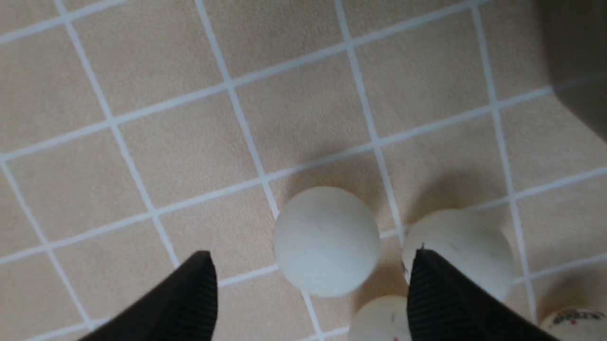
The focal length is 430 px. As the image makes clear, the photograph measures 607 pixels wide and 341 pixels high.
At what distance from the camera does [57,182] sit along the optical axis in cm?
17.0

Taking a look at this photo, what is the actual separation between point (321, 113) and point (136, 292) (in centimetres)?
10.9

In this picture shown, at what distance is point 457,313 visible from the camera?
8.8cm

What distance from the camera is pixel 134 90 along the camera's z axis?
0.16 m

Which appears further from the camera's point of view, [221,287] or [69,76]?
[221,287]

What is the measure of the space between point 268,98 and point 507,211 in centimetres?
10.8

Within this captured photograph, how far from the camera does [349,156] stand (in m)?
0.17

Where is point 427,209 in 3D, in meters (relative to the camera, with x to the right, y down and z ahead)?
(0.050, 0.014, 0.176)

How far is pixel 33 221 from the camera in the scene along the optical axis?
6.84 inches

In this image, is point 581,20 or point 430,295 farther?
point 581,20

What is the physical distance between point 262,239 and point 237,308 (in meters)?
0.03

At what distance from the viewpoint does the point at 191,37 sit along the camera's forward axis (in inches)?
6.16

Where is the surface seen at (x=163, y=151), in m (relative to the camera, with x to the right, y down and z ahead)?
(-0.055, -0.010, 0.167)

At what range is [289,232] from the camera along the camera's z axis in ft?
0.49

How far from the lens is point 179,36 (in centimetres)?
15.6

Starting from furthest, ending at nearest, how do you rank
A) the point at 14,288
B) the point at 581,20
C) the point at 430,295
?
the point at 14,288 → the point at 581,20 → the point at 430,295

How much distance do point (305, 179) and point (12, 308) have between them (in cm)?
13.8

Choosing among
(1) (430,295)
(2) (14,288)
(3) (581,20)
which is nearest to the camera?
(1) (430,295)

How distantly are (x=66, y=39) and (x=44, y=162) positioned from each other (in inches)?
1.90

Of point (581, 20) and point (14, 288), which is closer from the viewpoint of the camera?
point (581, 20)

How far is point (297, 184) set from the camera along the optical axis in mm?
172

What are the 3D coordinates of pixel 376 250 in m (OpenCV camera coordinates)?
(0.025, 0.027, 0.153)

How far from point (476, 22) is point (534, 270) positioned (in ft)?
0.35
